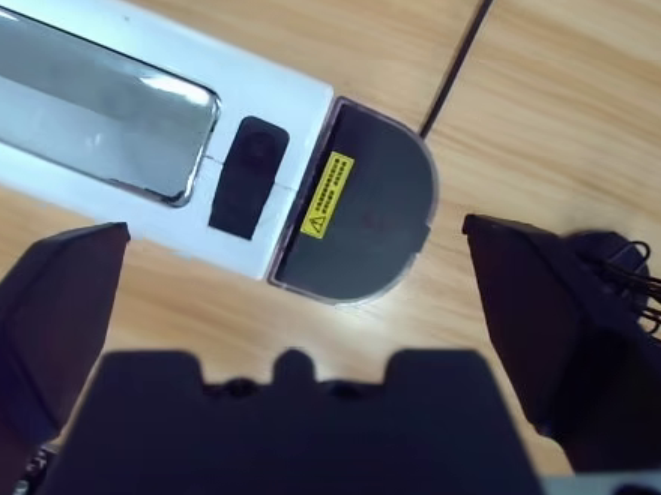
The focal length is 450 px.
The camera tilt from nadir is 10 degrees.
